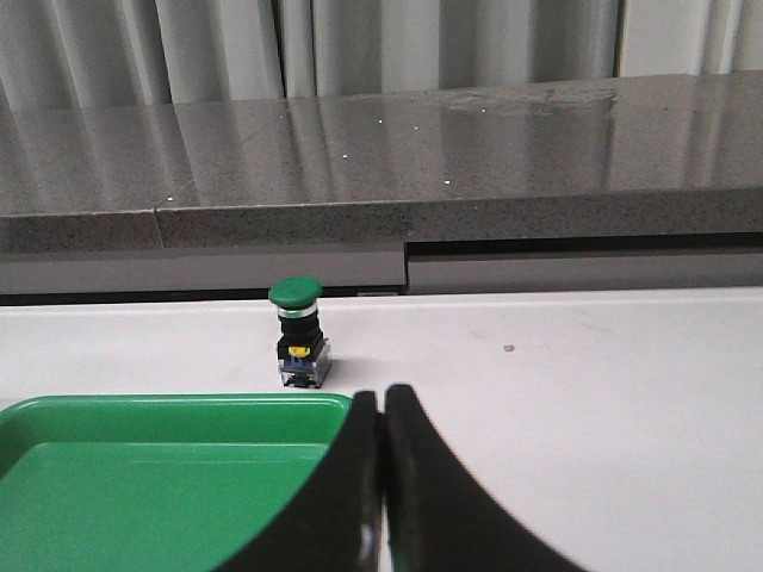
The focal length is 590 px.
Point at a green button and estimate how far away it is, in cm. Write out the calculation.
Pixel: (295, 292)
Edge pixels: (270, 293), (321, 293)
Apparent span = 321 − 270 = 51 px
Physical span ≈ 3.7 cm
Depth = focal length × physical span / apparent span = 590 × 3.7 / 51 = 42.8 cm
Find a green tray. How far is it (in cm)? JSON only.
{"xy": [131, 483], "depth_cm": 36.4}
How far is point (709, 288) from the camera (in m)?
0.532
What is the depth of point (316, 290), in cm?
41.9
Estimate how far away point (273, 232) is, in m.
0.534
